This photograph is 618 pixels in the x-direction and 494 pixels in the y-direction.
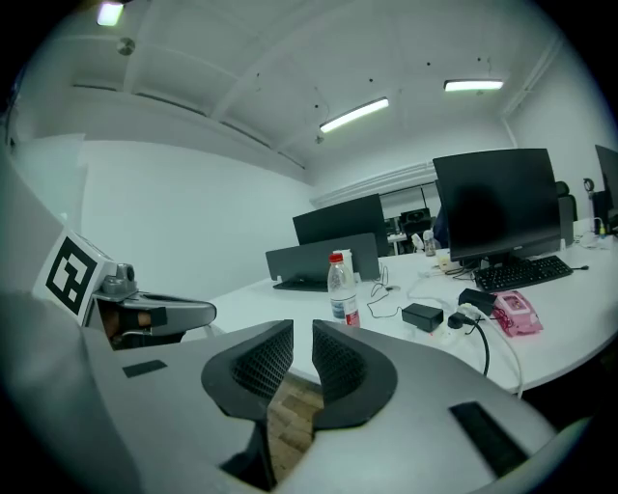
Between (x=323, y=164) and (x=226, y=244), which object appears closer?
(x=226, y=244)

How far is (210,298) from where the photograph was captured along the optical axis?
53.93 inches

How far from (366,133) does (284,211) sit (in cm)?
272.4

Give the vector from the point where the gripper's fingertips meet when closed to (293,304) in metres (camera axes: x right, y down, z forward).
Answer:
(-0.054, 0.204, 0.535)

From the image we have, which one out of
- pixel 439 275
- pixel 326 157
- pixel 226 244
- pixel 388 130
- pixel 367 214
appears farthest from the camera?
pixel 326 157

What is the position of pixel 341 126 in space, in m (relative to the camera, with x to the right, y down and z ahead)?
(0.757, -2.636, 2.572)

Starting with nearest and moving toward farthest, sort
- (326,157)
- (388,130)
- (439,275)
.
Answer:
(439,275) < (388,130) < (326,157)

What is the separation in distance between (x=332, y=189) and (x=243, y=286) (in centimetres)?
298.8

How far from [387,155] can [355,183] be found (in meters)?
1.01

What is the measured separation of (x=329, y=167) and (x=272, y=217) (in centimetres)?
219.4

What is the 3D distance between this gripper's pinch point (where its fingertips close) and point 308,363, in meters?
0.28

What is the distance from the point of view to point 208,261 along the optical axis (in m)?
1.43

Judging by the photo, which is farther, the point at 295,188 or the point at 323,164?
the point at 323,164

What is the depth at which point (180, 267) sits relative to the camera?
118.2cm

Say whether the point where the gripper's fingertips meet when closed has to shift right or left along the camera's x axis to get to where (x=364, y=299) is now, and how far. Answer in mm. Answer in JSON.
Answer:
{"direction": "right", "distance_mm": 241}

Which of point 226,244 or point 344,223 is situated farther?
point 226,244

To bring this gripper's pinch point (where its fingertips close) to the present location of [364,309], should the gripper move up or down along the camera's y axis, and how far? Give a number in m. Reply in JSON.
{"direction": "down", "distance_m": 0.163}

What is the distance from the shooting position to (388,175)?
257.6 centimetres

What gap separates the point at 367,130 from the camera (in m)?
2.67

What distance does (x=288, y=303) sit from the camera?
664mm

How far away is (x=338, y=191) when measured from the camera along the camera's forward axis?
124.57 inches

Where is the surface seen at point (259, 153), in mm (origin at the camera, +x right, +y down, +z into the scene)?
(-888, -1787, 2400)

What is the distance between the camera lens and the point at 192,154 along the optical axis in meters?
1.39

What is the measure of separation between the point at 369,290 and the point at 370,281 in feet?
0.42

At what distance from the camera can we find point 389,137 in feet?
8.30

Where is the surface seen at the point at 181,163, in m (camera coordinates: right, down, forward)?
(-1.491, -1.013, 1.266)

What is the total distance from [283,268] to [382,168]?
3176 mm
